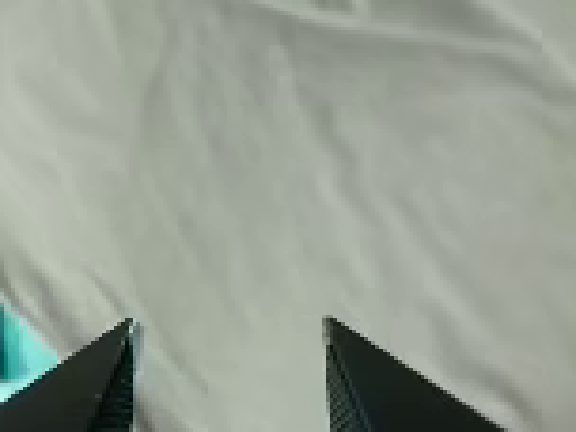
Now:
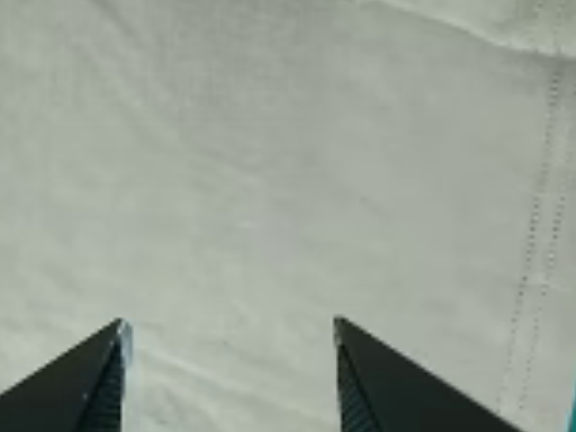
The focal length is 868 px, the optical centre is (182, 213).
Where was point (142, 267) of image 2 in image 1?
hidden
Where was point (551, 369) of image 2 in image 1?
out of view
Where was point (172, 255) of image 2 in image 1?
hidden
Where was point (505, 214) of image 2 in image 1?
out of view
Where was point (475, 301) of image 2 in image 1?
out of view
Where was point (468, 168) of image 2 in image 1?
out of view
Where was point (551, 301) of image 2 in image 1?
out of view
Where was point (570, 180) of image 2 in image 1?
out of view
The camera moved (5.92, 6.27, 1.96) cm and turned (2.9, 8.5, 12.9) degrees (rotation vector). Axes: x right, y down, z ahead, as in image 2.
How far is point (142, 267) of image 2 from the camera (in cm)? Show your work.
Match in image 1: hidden, so can't triangulate
Depth ≈ 33.6 cm
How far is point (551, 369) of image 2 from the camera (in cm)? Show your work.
Match in image 1: out of view, so can't triangulate
Depth ≈ 27.7 cm
